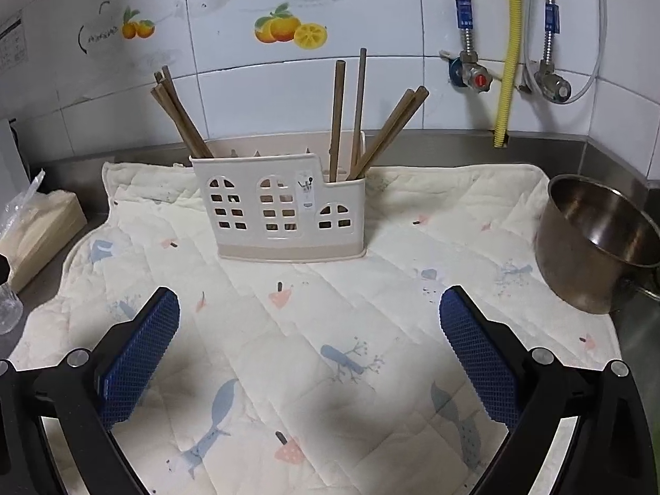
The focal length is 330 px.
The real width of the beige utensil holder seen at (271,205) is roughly 18.4 cm.
